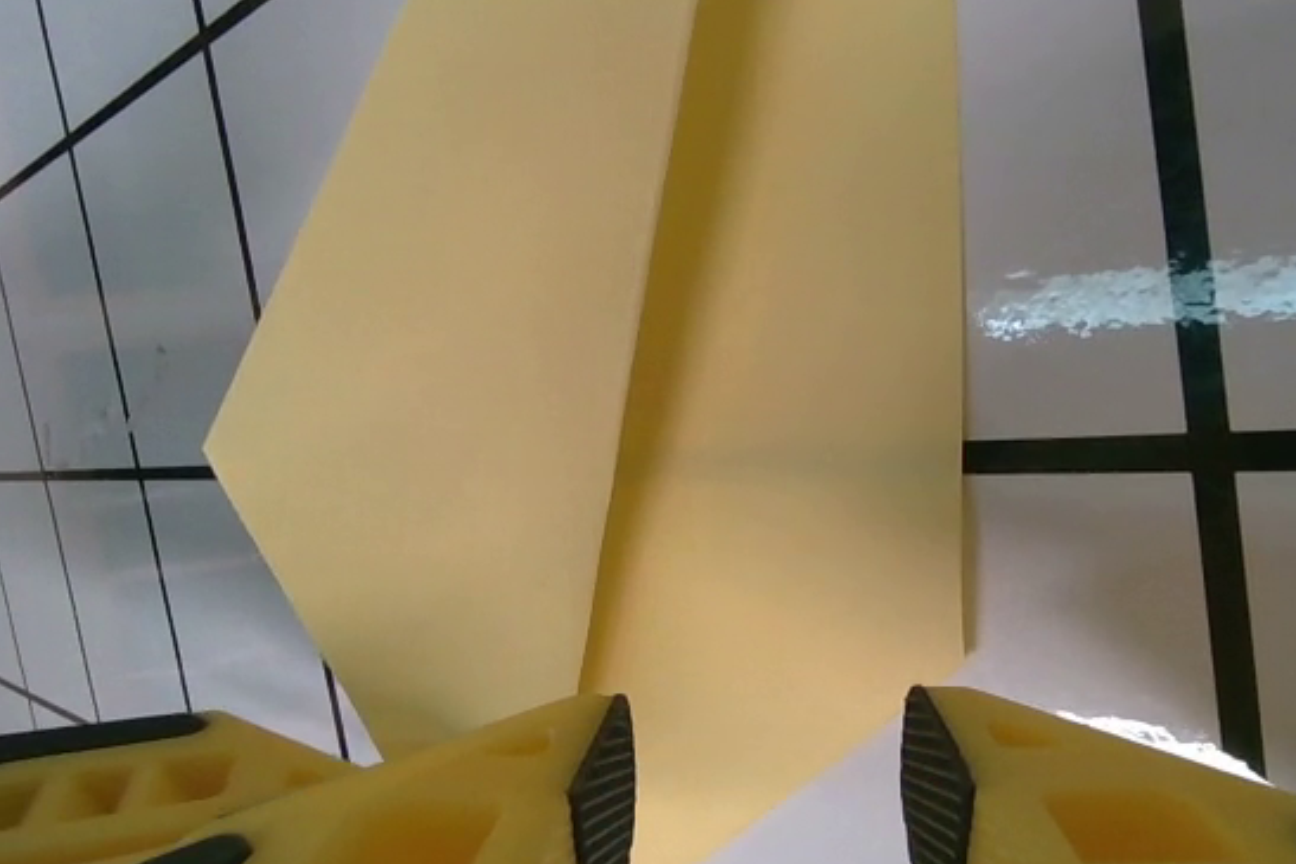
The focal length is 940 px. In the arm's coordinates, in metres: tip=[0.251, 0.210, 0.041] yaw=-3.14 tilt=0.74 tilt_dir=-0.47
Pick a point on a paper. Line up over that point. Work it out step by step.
Paper: at (702, 360)
Going straight down, the gripper lands at: (922, 637)
Offset right in the image ≈ -0.034 m
Offset up in the image ≈ 0.033 m
Image right, in the arm's axes = (cos(yaw), sin(yaw)) = (cos(-3.14), sin(-3.14)) = (-1.000, -0.002)
Image up, in the arm's axes = (-sin(yaw), cos(yaw)) = (0.002, -1.000)
Move = offset right × image right + offset up × image up = -0.034 × (-1.000, -0.002) + 0.033 × (0.002, -1.000) = (0.034, -0.033) m
New position = tip + move = (0.251, 0.210) + (0.034, -0.033) = (0.285, 0.177) m
Distance to move = √(0.034² + (-0.033)²) = 0.047 m
Lined up to begin with (within 0.02 m)? 0.047 ≥ 0.02, so no
